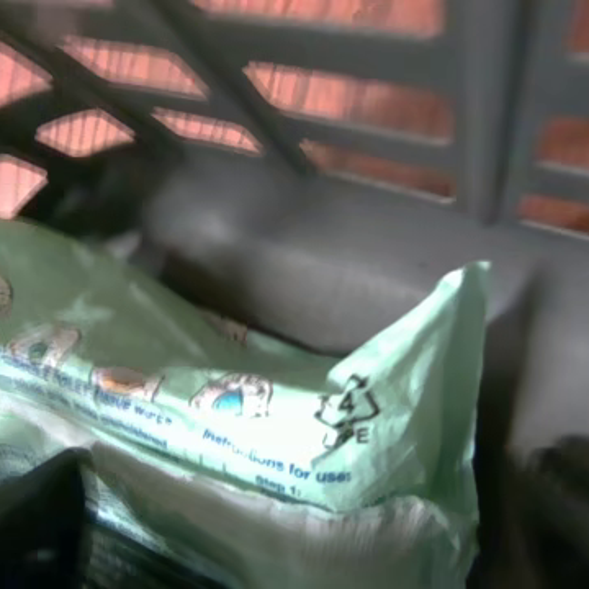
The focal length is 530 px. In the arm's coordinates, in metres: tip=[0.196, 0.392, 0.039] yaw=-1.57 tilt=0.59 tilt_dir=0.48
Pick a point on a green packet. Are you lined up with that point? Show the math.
Green packet: at (334, 432)
Where the gripper would land: (298, 483)
Gap right in the image ≈ 0.013 m
Gap up in the image ≈ 0.015 m
Image right, in the arm's axes = (cos(yaw), sin(yaw)) = (cos(-1.57), sin(-1.57)) = (0.001, -1.000)
Image up, in the arm's axes = (-sin(yaw), cos(yaw)) = (1.000, 0.001)
Move = gap right × image right + gap up × image up = 0.013 × (0.001, -1.000) + 0.015 × (1.000, 0.001) = (0.015, -0.013) m
Goal = tip + move = (0.196, 0.392) + (0.015, -0.013) = (0.211, 0.379) m
Length of the move = √(0.015² + (-0.013)²) = 0.01985 m
Lined up (within 0.02 m)? 0.01985 < 0.02, so yes
